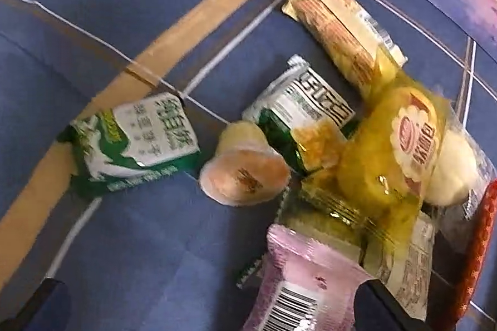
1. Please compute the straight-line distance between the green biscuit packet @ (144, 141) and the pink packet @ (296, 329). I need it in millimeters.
119
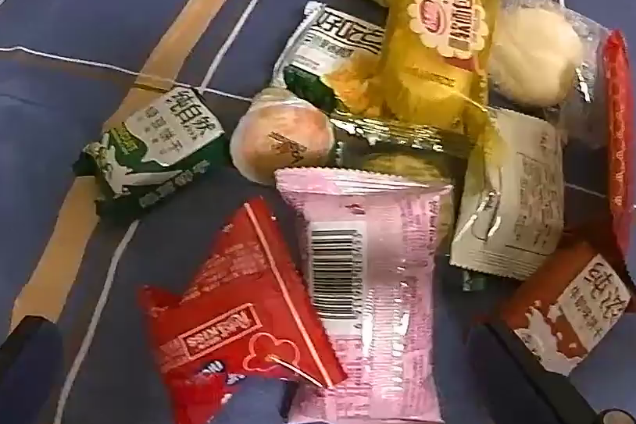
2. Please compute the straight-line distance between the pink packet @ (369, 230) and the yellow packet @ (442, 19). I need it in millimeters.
96
